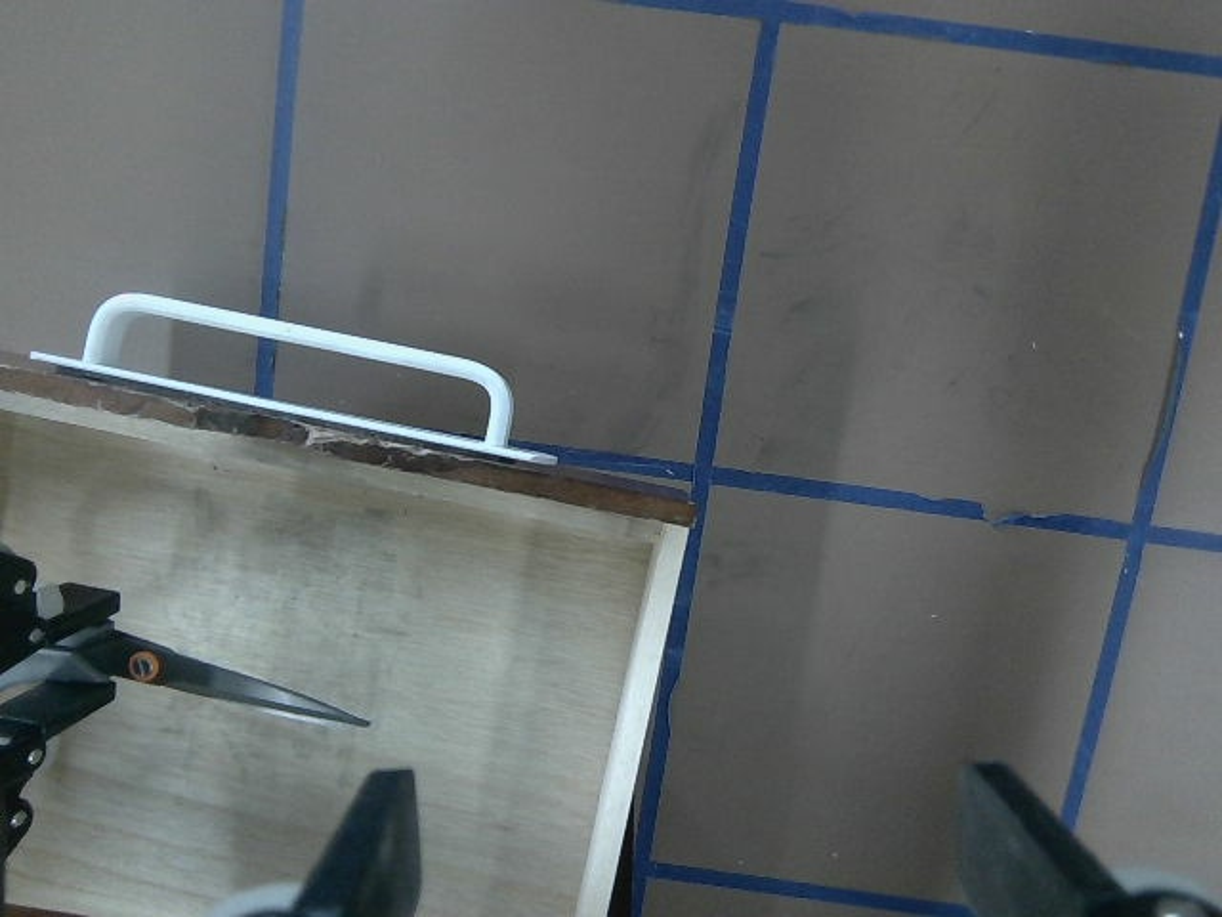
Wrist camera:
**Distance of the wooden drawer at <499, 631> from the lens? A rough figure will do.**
approximately 38 cm

